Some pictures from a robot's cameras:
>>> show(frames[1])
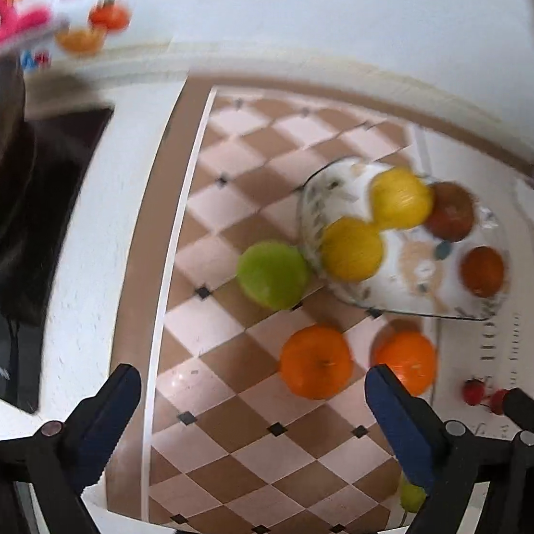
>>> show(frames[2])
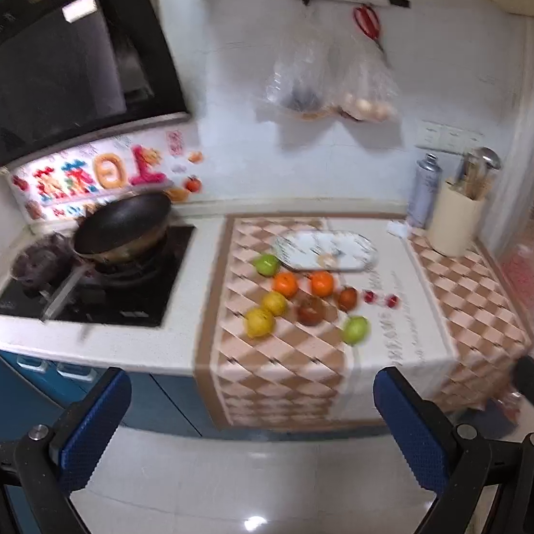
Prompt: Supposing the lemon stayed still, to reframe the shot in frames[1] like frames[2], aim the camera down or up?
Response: Up.

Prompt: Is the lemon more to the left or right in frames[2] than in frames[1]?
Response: Left.

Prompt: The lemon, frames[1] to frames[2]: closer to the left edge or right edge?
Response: Left edge.

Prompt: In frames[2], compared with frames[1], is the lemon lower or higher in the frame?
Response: Lower.

